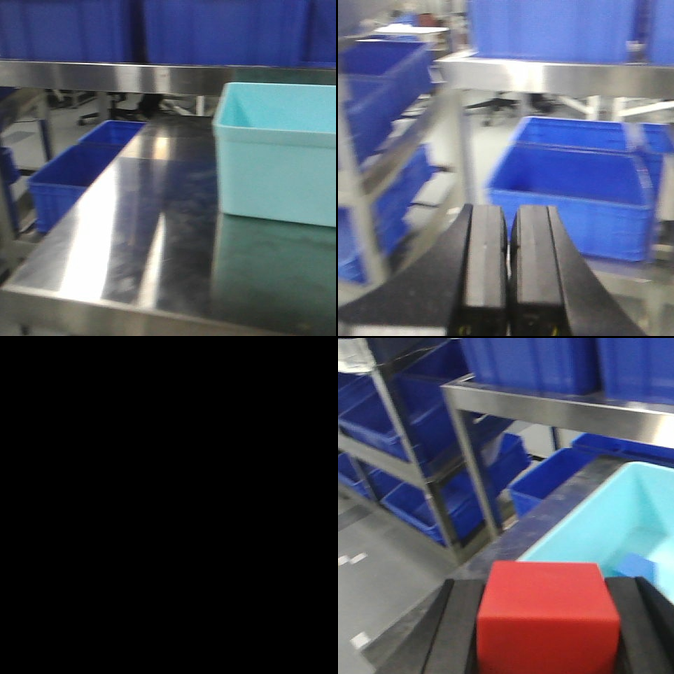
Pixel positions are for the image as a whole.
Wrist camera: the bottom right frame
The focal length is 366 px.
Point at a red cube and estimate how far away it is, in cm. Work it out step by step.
Position in the image: (547, 616)
Opposite edges: (476, 626), (620, 626)
Size in pixels = 620 − 476 = 144 px
Physical size ≈ 3.3 cm
Depth = focal length × physical size ÷ size in pixels = 366 × 3.3 ÷ 144 = 8.4 cm
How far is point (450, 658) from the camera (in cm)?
7.8
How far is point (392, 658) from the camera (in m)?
0.077
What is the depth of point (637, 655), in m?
0.079
